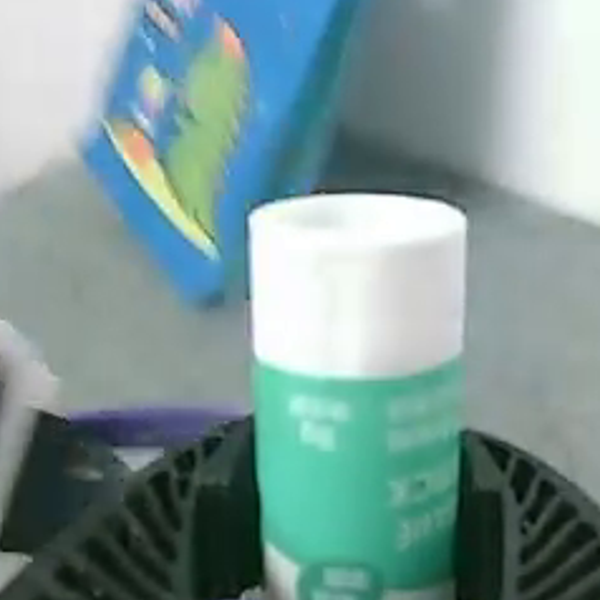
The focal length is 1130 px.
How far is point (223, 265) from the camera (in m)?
0.59
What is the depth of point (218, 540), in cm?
11.3
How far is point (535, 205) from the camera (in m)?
0.65
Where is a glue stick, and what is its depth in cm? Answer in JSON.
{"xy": [359, 276], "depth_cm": 10.3}
